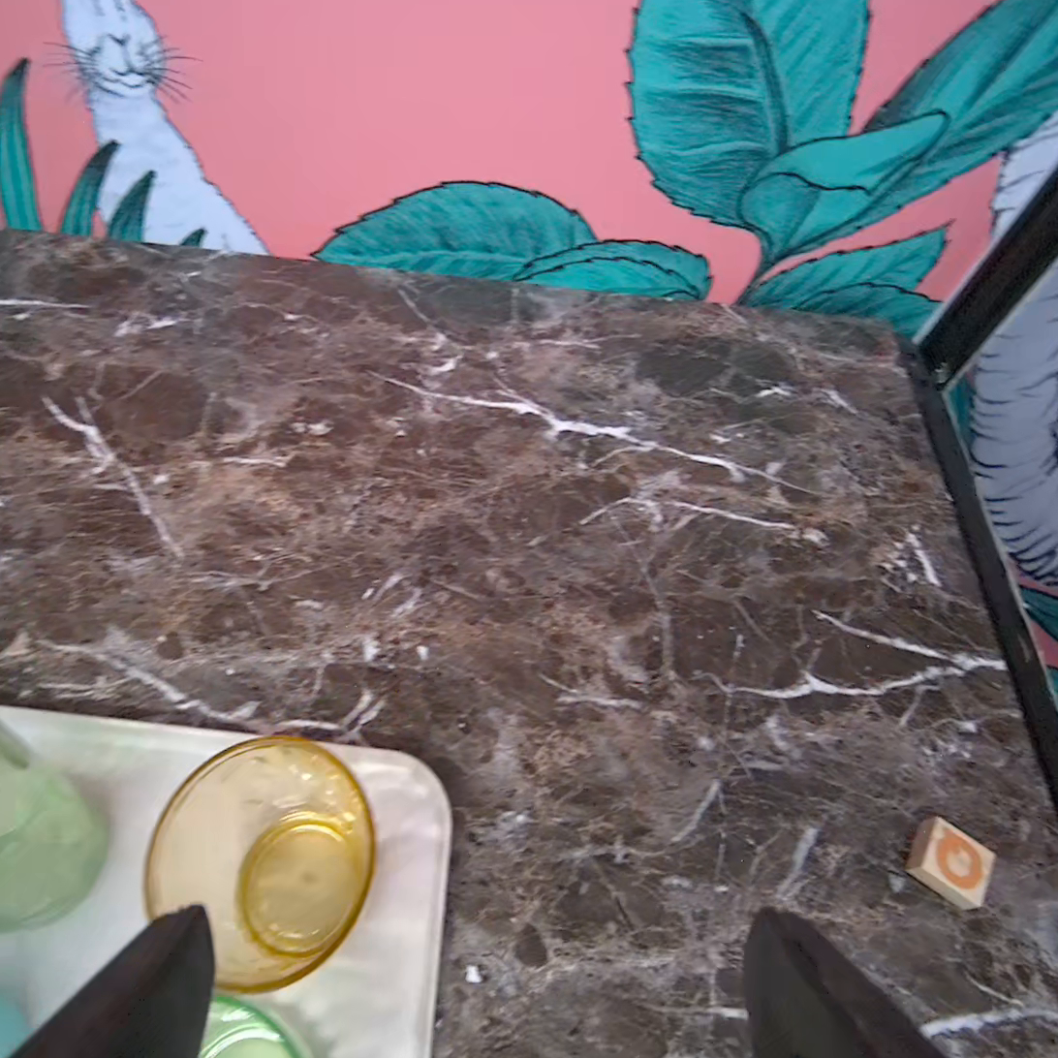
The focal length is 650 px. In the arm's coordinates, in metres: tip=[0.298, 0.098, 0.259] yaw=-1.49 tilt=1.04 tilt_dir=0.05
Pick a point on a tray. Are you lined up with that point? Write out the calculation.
Tray: pixel (360, 1009)
Going straight down, the gripper lands at: (450, 1003)
Error right in the picture ≈ -0.040 m
Error up in the picture ≈ -0.003 m
Picture right, in the arm's axes = (cos(yaw), sin(yaw)) = (cos(-1.49), sin(-1.49)) = (0.081, -0.997)
Picture up, in the arm's axes = (-sin(yaw), cos(yaw)) = (0.997, 0.081)
Move = error right × picture right + error up × picture up = -0.040 × (0.081, -0.997) + (-0.003) × (0.997, 0.081) = (-0.006, 0.040) m
Goal = tip + move = (0.298, 0.098) + (-0.006, 0.040) = (0.292, 0.138) m
Distance to move = √((-0.006)² + 0.040²) = 0.040 m
Lined up (within 0.02 m)? 0.040 ≥ 0.02, so no
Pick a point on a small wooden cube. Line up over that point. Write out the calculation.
Small wooden cube: pixel (949, 859)
Going straight down, the gripper lands at: (450, 1003)
Error right in the picture ≈ 0.253 m
Error up in the picture ≈ 0.059 m
Picture right, in the arm's axes = (cos(yaw), sin(yaw)) = (cos(-1.49), sin(-1.49)) = (0.081, -0.997)
Picture up, in the arm's axes = (-sin(yaw), cos(yaw)) = (0.997, 0.081)
Move = error right × picture right + error up × picture up = 0.253 × (0.081, -0.997) + 0.059 × (0.997, 0.081) = (0.079, -0.247) m
Goal = tip + move = (0.298, 0.098) + (0.079, -0.247) = (0.377, -0.149) m
Distance to move = √(0.079² + (-0.247)²) = 0.259 m
Lined up before the move (within 0.02 m)? 0.259 ≥ 0.02, so no
